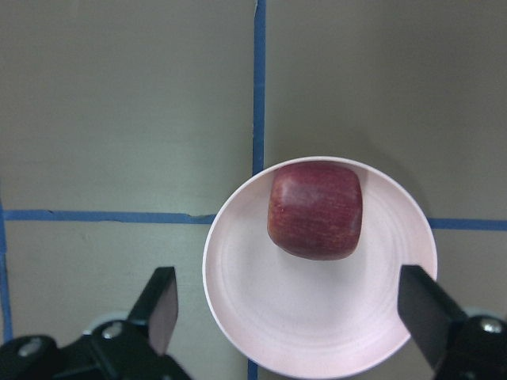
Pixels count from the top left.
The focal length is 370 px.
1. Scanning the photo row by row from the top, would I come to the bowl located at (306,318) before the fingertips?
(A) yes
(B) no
B
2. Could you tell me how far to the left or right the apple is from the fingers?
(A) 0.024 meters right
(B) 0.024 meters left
A
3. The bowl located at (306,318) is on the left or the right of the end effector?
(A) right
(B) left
A
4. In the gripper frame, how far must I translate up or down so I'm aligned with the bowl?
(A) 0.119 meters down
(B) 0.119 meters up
A
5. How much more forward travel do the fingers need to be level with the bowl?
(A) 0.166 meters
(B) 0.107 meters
A
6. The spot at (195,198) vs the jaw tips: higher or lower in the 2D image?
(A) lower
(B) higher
B
